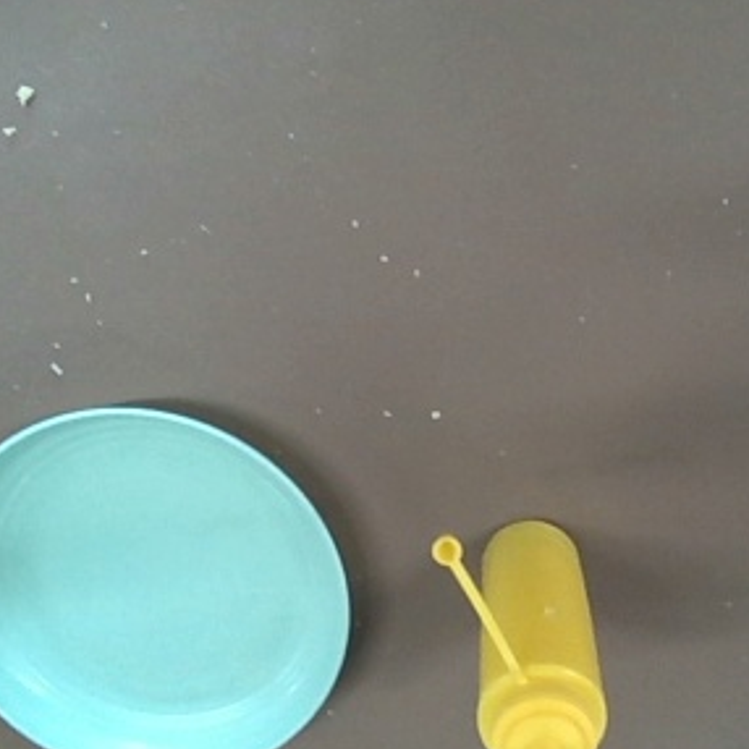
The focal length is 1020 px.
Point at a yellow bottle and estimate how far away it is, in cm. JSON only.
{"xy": [543, 713], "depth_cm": 36.0}
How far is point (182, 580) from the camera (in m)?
0.504
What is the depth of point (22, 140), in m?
0.446
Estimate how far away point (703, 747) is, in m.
0.538
